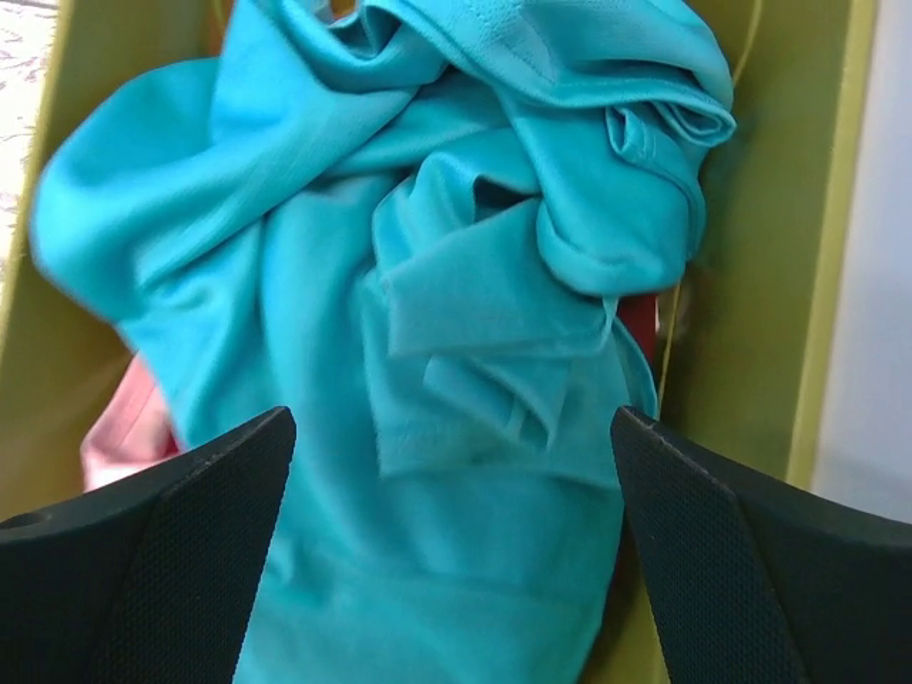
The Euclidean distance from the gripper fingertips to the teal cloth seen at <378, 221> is 8.0 centimetres.
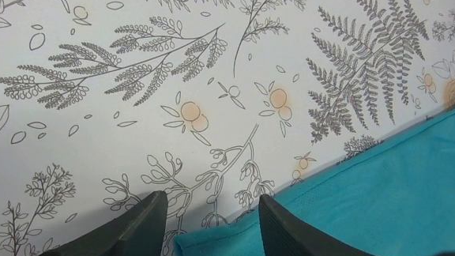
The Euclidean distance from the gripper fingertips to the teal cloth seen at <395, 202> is 15.3 centimetres.
